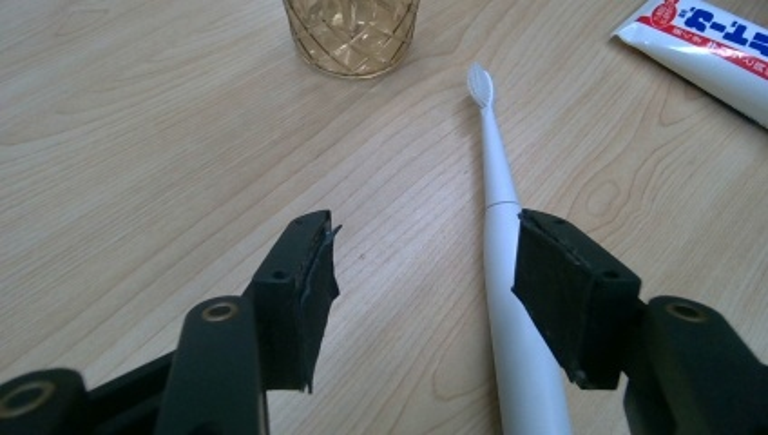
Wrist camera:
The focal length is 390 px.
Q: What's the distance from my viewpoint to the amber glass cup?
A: Estimated at 19.9 centimetres.
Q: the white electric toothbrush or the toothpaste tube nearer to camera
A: The white electric toothbrush.
